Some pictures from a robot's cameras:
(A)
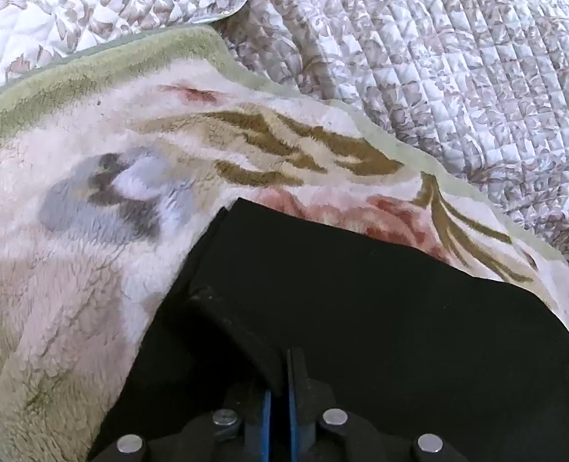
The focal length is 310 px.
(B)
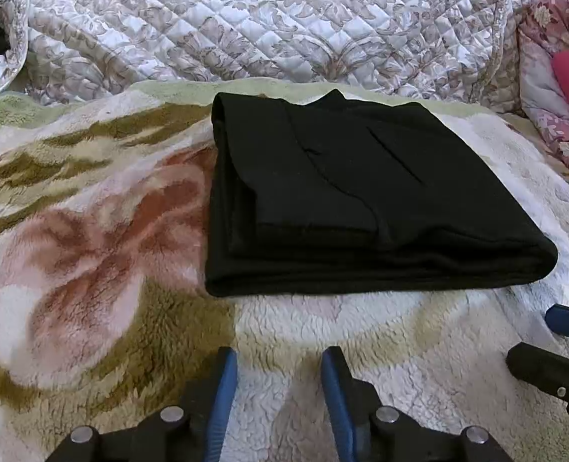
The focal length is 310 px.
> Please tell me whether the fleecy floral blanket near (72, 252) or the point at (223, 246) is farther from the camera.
the fleecy floral blanket near (72, 252)
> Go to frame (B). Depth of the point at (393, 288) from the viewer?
approximately 13.7 cm
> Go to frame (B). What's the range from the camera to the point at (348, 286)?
approximately 13.4 cm
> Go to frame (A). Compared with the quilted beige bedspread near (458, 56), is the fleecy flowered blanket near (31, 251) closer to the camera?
yep
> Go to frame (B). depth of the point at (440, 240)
approximately 12.9 cm
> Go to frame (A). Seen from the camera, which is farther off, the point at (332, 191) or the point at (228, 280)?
the point at (332, 191)
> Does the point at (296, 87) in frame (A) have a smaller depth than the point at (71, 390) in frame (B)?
nope
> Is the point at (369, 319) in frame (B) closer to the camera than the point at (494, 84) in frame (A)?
yep
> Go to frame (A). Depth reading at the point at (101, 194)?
approximately 14.5 cm
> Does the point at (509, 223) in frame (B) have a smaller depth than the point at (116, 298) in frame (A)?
nope
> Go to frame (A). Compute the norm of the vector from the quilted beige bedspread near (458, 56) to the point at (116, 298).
approximately 51.6 cm
